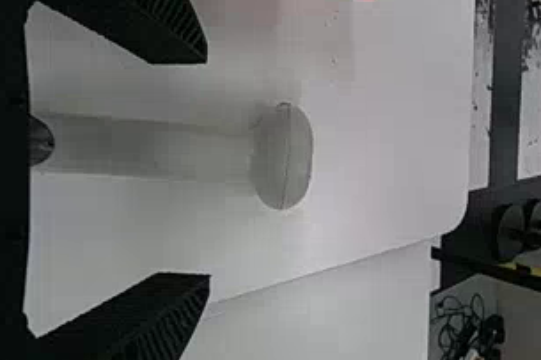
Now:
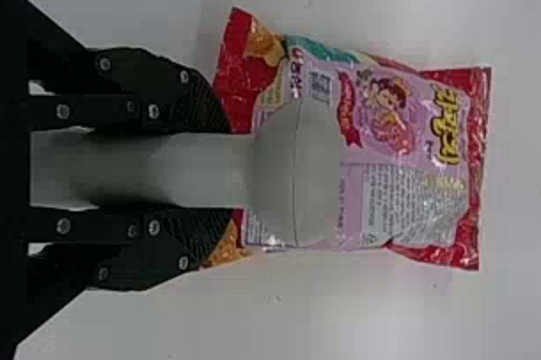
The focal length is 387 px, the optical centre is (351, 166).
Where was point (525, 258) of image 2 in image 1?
[432, 48]
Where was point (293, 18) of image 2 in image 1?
out of view
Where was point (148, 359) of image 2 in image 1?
out of view
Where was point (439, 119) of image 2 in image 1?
out of view
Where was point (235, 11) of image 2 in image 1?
out of view
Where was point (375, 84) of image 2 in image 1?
out of view
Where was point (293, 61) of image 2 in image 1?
out of view
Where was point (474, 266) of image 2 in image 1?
out of view
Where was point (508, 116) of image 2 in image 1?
out of view
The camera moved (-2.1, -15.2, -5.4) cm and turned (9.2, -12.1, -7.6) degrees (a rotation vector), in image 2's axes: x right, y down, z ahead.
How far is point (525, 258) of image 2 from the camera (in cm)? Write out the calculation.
In image 1: (432, 48)
Lens distortion: small
Without the rotation = (432, 48) rotated by (-9.2, 12.1, 7.6) degrees = (530, 125)
Disparity in y = 125 - 258 = -133 px
Pixels from centre = 125 - 166 = -41 px
Depth = (focal length × move down - pixels from centre × move ahead) / disparity = (387 × (-15.2) - (-41) × (-5.4)) / (-133) = (-5882.4 - 221.4) / (-133) = -6103.8 / (-133) = 45.9 cm
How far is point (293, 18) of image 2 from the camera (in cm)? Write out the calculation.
In image 1: out of view, so can't triangulate
Depth by eye ≈ 30.5 cm
